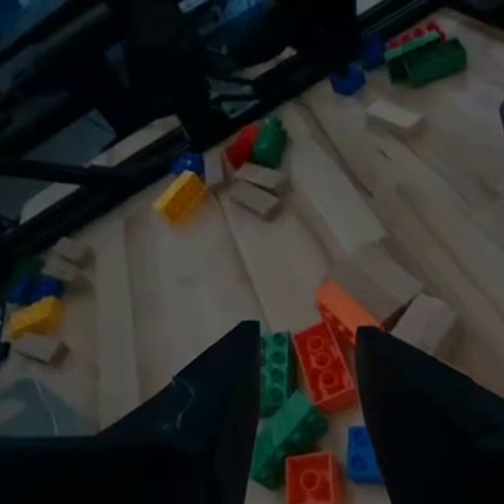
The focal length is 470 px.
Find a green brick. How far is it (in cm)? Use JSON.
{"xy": [295, 428], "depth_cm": 31.6}
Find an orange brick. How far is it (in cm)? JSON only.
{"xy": [314, 471], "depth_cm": 30.1}
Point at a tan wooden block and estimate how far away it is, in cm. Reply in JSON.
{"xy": [425, 328], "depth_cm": 33.2}
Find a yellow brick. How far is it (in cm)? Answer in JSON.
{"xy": [176, 202], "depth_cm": 57.5}
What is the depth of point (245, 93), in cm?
66.2
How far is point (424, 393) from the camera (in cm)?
7.0
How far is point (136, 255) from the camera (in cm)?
58.1
